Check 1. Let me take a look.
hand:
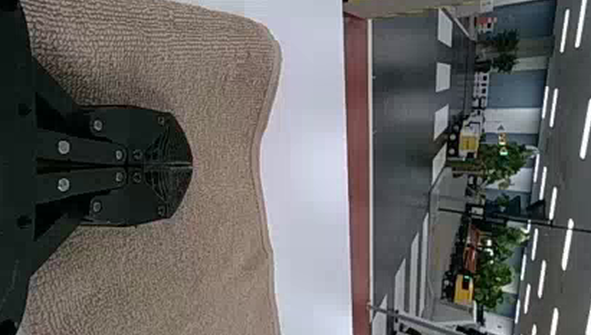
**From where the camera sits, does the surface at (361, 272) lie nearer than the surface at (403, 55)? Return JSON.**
{"answer": true}

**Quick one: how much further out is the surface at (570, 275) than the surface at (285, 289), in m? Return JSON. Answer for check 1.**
{"answer_m": 6.13}

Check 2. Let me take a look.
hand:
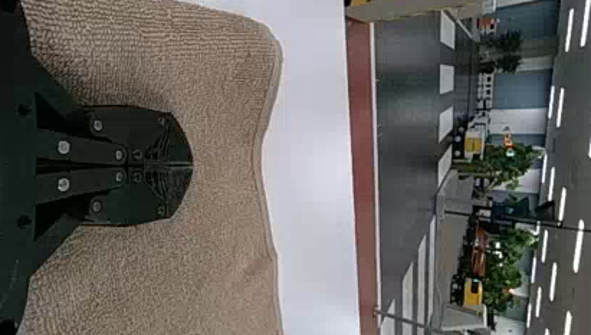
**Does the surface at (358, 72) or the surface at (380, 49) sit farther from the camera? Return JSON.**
{"answer": "surface at (380, 49)"}

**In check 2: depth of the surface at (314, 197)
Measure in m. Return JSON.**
{"answer_m": 0.38}

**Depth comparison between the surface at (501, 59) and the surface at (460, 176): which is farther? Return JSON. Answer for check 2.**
{"answer": "surface at (501, 59)"}

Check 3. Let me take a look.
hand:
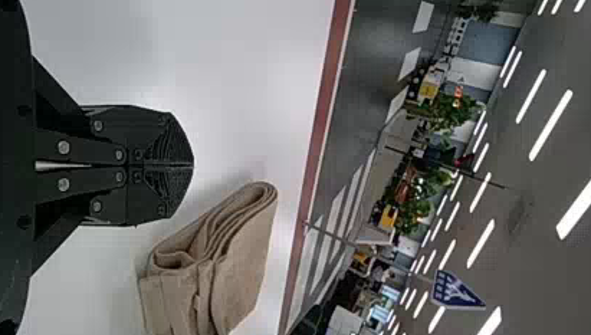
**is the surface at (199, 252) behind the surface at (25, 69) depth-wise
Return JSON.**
{"answer": true}

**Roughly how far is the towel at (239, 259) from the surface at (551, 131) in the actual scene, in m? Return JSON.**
{"answer_m": 6.37}

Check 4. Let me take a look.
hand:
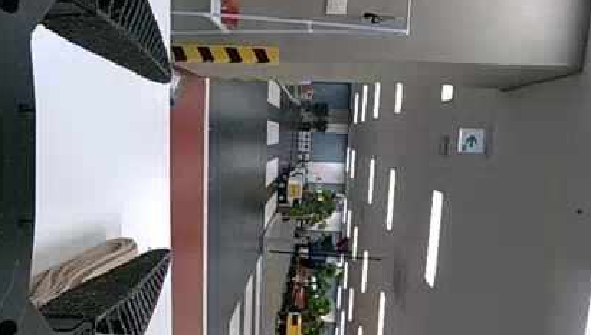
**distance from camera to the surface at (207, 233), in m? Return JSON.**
{"answer_m": 3.36}

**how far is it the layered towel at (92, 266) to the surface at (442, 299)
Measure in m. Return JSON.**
{"answer_m": 4.31}

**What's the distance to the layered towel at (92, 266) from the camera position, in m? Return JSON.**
{"answer_m": 0.34}

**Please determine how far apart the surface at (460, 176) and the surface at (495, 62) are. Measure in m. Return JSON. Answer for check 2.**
{"answer_m": 7.30}

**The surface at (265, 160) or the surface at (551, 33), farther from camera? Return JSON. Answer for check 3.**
{"answer": "surface at (551, 33)"}

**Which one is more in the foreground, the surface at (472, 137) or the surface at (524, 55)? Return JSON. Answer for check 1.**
{"answer": "surface at (472, 137)"}

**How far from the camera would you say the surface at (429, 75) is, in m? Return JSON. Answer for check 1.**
{"answer_m": 5.26}

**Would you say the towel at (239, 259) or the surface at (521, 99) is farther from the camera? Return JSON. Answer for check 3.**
{"answer": "surface at (521, 99)"}

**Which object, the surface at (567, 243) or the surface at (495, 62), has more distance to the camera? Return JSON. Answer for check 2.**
{"answer": "surface at (495, 62)"}

